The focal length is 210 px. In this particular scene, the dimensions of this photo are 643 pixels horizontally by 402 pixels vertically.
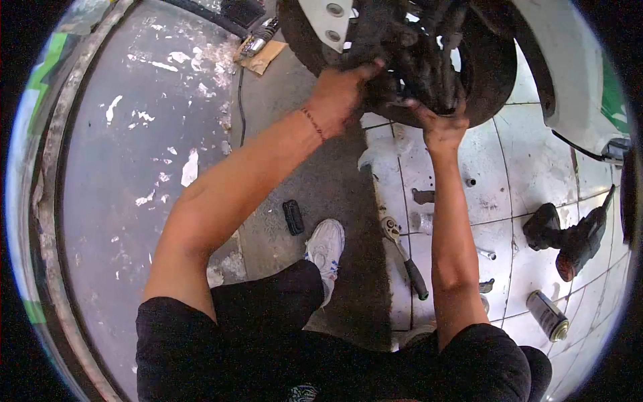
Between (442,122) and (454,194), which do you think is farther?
(454,194)

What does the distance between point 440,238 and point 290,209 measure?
45.2cm

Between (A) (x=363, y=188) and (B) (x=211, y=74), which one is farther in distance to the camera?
(B) (x=211, y=74)

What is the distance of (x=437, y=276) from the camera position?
0.972ft

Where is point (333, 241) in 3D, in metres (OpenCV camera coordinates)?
(0.032, 0.117, 0.557)

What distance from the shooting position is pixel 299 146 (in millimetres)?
230

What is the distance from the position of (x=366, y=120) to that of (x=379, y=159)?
0.116 meters

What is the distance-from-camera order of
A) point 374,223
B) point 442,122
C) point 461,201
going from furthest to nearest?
point 374,223 → point 461,201 → point 442,122

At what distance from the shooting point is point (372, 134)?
1.773 feet

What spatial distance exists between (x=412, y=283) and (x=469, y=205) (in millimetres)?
253

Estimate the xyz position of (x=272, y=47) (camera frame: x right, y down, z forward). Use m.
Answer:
(-0.222, -0.670, 0.713)

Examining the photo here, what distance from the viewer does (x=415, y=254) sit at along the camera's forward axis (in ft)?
1.569

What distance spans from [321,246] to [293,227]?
0.417ft

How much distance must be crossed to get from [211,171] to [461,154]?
0.540 metres

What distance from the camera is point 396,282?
19.90 inches

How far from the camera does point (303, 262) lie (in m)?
0.454

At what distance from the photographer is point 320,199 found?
61.1cm

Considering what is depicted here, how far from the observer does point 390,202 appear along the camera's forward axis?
52.1 centimetres

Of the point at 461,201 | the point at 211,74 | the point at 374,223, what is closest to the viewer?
the point at 461,201

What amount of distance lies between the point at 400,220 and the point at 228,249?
2.037 feet

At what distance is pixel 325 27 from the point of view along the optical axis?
0.190 m

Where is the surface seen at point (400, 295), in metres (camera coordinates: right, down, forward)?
(0.218, 0.268, 0.500)

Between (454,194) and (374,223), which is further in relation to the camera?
(374,223)
